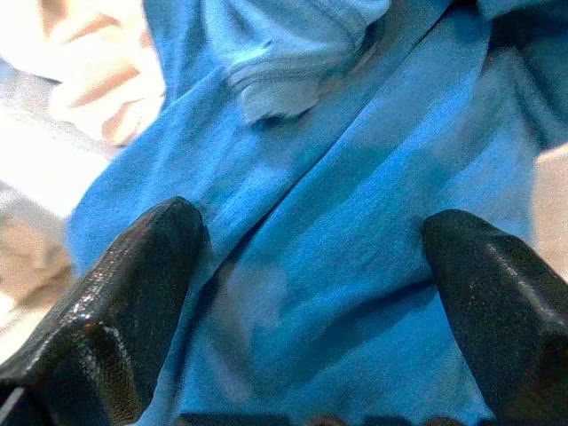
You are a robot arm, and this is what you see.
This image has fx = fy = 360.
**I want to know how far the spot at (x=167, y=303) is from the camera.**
84mm.

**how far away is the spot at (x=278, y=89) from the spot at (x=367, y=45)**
37mm.

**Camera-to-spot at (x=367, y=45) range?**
112mm.

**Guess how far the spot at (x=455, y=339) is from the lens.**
89mm.

